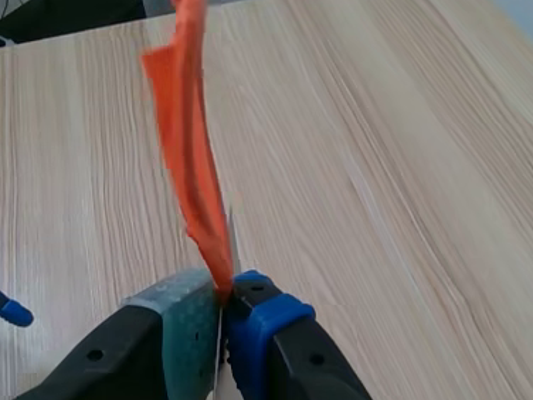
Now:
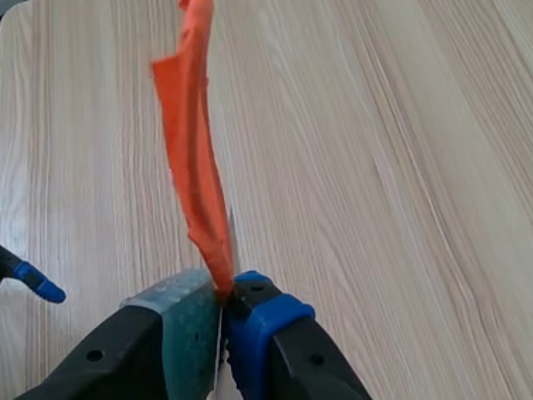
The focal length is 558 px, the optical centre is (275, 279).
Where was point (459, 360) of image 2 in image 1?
[457, 364]
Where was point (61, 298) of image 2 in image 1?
[29, 320]
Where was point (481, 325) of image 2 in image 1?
[475, 327]
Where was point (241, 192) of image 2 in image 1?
hidden
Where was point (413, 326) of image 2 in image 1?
[405, 333]
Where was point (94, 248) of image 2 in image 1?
[65, 280]
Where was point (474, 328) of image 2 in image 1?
[468, 330]
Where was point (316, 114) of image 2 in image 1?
[287, 135]
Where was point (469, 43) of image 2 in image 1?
[431, 62]
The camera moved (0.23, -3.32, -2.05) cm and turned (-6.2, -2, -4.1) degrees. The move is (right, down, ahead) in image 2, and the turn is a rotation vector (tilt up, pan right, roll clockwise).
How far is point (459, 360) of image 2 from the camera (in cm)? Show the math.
Same point in image 1: (457, 364)
Lens distortion: small
With the camera's turn undone = (457, 364) rotated by (6.2, 2, 4.1) degrees = (472, 317)
Disparity in y = 317 - 360 = -43 px
Pixels from centre = 317 - 279 = 38 px
Depth = (focal length * move down - pixels from centre * move ahead) / disparity = (558 * (-3.32) - 38 * (-2.05)) / (-43) = (-1852.56 - (-77.9)) / (-43) = -1774.66 / (-43) = 41.3 cm
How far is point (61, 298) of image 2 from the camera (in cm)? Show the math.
Same point in image 1: (29, 320)
Lens distortion: small
With the camera's turn undone = (29, 320) rotated by (6.2, 2, 4.1) degrees = (52, 243)
Disparity in y = 243 - 298 = -55 px
Pixels from centre = 243 - 279 = -36 px
Depth = (focal length * move down - pixels from centre * move ahead) / disparity = (558 * (-3.32) - (-36) * (-2.05)) / (-55) = (-1852.56 - 73.8) / (-55) = -1926.36 / (-55) = 35.0 cm
